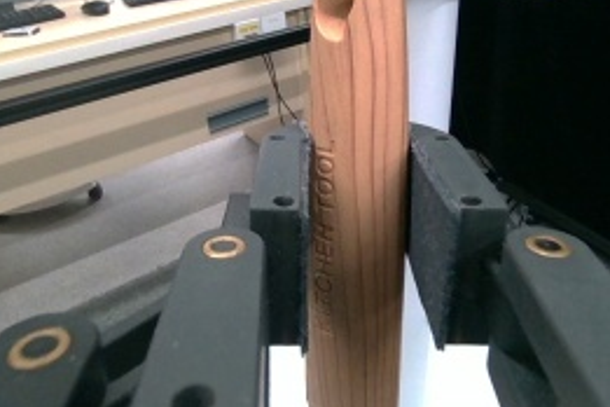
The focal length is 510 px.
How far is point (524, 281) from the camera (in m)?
0.064
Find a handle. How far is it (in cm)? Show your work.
Pixel: (361, 148)
Edges: (311, 141), (407, 141)
Size in pixels = 407 − 311 = 96 px
Actual size ≈ 1.7 cm
Distance from the camera = focal length × actual size / size in pixels = 510 × 1.7 / 96 = 9.0 cm
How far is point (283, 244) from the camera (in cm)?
7.7
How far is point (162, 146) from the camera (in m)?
1.474
